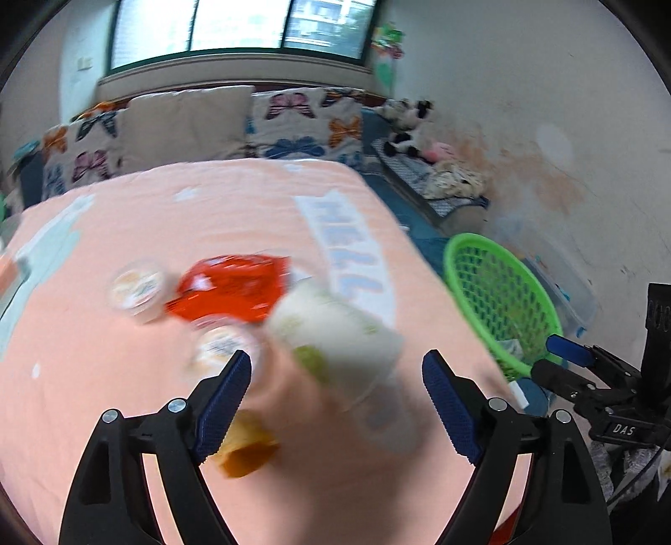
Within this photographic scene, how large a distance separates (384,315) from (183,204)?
0.330m

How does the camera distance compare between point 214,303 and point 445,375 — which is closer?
point 445,375

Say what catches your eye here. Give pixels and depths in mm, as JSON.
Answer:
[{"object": "pink tablecloth", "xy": [189, 222], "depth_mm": 306}, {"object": "orange scrap", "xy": [245, 447], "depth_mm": 131}, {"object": "white paper cup", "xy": [336, 336], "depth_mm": 160}, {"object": "red wrapper", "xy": [231, 287], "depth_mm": 211}]

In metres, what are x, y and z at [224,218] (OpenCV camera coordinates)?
(-0.151, -0.092, 0.324)

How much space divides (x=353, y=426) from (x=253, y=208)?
1.016 ft

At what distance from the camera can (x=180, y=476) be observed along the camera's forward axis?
0.041 m

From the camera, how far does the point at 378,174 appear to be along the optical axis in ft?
4.350

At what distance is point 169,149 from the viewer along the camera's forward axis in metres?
0.782

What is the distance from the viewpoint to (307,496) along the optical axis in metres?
0.136

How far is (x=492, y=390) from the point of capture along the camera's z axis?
0.718 ft

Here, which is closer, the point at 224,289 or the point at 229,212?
the point at 224,289

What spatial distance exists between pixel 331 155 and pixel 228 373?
117.9 centimetres

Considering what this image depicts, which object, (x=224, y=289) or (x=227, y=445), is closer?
(x=227, y=445)

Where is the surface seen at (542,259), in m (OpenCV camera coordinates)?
(0.803, -0.101, 0.758)

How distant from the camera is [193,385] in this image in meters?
0.172

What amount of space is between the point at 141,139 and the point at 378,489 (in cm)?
126.4

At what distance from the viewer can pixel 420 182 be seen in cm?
104.7

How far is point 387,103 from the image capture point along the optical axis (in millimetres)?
1132
